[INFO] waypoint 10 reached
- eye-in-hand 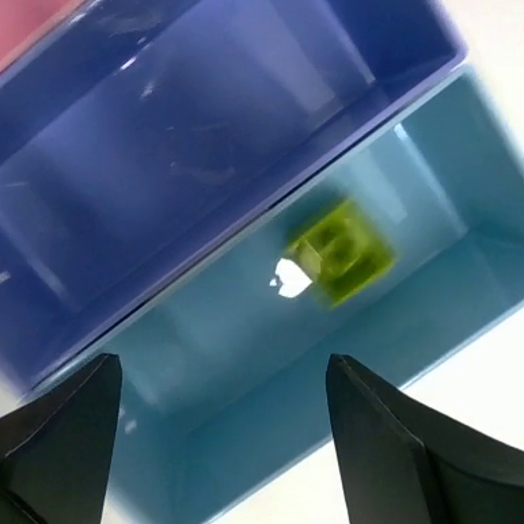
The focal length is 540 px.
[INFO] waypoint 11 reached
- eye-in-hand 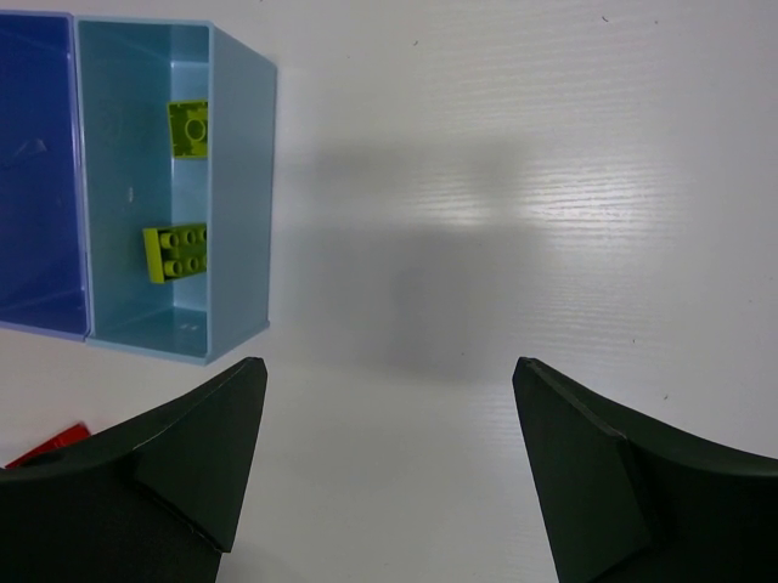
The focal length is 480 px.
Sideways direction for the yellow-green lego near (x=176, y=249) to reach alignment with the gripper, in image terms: right.
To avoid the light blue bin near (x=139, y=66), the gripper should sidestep right.
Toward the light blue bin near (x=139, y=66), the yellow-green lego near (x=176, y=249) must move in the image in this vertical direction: up.
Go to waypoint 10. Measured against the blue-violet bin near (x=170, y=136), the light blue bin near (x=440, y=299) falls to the right in the image.
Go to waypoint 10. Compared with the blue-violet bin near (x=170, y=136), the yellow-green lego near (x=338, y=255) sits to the right in the photo.
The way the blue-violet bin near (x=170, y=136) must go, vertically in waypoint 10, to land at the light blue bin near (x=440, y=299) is down.
